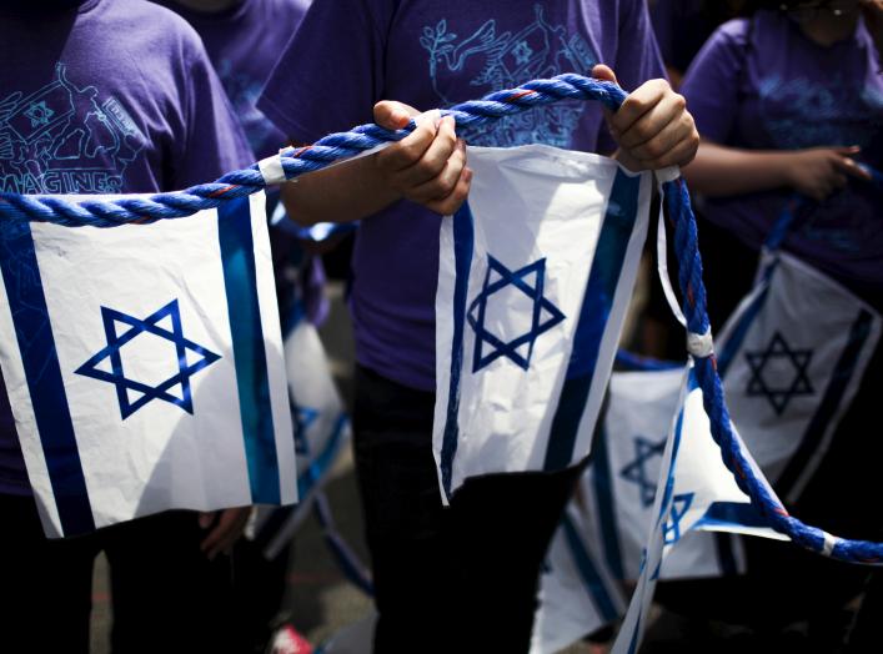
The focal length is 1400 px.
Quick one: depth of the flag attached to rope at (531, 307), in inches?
45.0 inches

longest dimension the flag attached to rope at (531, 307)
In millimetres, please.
270 millimetres

